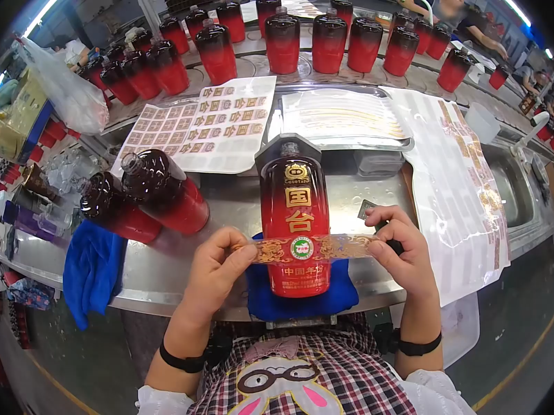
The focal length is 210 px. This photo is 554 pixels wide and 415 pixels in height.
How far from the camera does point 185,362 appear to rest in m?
0.220

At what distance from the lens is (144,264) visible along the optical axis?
348mm

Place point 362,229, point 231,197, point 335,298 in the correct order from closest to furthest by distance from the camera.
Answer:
1. point 335,298
2. point 362,229
3. point 231,197

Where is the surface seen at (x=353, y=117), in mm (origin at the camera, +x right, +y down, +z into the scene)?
(151, -180, 379)

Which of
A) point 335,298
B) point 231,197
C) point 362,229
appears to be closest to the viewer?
point 335,298

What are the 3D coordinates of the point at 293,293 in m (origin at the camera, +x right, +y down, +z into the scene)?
(0.020, 0.103, 0.241)

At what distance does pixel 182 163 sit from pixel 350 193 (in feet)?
0.997

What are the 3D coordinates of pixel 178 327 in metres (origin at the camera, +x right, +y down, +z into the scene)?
(-0.121, 0.146, 0.212)

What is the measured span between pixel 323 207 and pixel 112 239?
1.393 feet

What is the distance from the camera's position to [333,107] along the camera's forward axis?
0.396 meters

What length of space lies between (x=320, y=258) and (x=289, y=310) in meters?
0.092

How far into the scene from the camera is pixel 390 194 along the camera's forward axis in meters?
0.370

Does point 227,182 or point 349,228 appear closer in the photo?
point 349,228

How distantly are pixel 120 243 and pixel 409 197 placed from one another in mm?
600

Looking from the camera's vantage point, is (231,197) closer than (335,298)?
No

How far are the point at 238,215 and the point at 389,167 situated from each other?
296mm

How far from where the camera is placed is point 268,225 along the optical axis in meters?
0.252

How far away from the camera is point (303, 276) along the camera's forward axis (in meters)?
0.223

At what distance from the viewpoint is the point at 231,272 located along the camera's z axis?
0.707 ft

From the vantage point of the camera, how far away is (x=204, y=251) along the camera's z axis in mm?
222

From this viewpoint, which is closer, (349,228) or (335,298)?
(335,298)

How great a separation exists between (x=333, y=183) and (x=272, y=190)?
17.1 centimetres

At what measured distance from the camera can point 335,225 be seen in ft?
1.176
